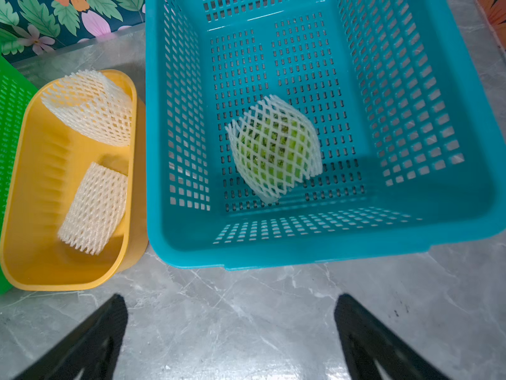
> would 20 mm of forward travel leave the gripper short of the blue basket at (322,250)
Yes
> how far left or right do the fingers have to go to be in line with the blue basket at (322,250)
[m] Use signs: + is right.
0.07
